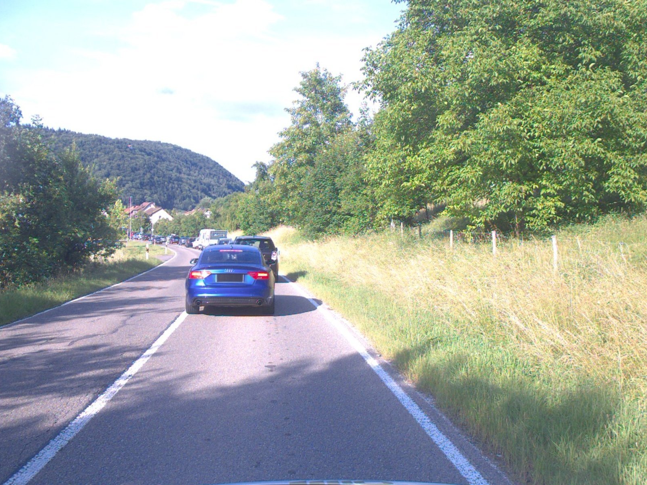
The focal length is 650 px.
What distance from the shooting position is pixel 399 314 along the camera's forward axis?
12.6 meters

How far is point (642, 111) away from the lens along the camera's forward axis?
20.0 metres

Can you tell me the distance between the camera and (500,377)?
23.2 feet

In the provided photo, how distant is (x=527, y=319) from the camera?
8605mm

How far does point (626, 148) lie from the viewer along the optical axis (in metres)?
19.9

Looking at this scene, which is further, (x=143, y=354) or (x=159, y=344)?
(x=159, y=344)

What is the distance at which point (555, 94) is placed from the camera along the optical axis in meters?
19.0

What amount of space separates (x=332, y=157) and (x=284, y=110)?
881 cm

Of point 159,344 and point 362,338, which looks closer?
point 159,344

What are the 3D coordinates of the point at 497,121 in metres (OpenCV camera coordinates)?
(4.63, -3.09, 17.53)

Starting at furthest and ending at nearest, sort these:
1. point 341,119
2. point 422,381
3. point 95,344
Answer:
1. point 341,119
2. point 95,344
3. point 422,381

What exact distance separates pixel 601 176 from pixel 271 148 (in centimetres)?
3659

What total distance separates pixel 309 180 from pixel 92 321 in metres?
35.6

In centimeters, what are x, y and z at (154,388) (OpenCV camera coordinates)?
(-175, 144, 674)

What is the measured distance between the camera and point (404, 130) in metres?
21.6

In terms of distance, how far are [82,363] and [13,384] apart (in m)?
1.24

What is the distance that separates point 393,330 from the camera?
10438 mm

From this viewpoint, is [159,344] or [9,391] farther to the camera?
[159,344]

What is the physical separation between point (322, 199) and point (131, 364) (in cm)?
3890

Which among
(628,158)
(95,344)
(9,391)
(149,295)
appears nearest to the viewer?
(9,391)

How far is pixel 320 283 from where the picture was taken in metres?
21.3

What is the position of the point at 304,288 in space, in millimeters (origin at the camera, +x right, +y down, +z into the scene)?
(-604, 1420, 20971)

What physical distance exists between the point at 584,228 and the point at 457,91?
17.9 feet
